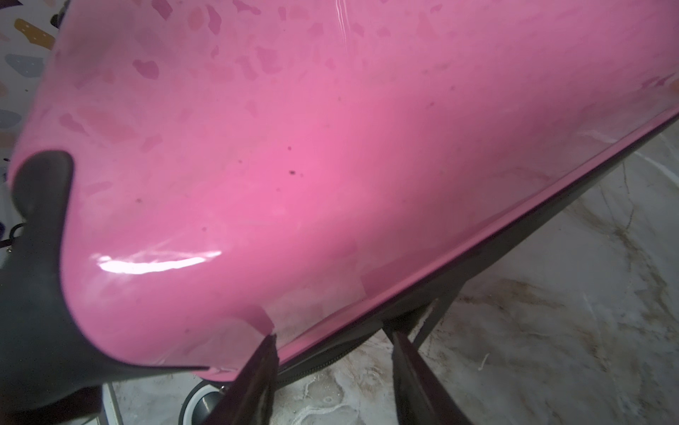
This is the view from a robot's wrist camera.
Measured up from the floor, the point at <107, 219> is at 21.3 cm.
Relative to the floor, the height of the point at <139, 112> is 21.9 cm.
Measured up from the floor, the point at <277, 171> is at 20.3 cm.
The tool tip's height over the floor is 16.8 cm.
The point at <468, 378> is 0.0 cm above the floor.
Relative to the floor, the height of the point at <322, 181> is 19.8 cm.
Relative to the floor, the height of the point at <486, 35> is 20.6 cm.
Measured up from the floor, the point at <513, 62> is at 20.0 cm.
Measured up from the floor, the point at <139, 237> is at 20.9 cm.
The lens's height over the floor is 27.4 cm.
